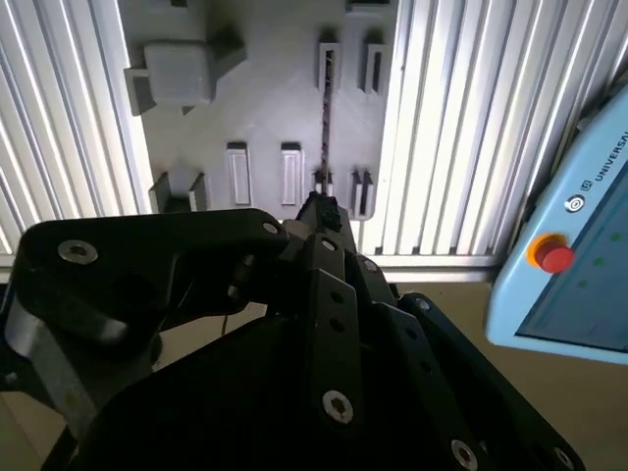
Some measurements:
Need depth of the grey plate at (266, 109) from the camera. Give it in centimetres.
32.4 cm
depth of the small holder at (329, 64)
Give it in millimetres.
292 mm
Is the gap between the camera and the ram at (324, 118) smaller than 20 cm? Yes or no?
no
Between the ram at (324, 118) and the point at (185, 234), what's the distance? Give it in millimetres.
261 mm
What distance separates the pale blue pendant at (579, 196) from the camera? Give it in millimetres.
340 mm
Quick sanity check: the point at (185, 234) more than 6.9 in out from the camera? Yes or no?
no
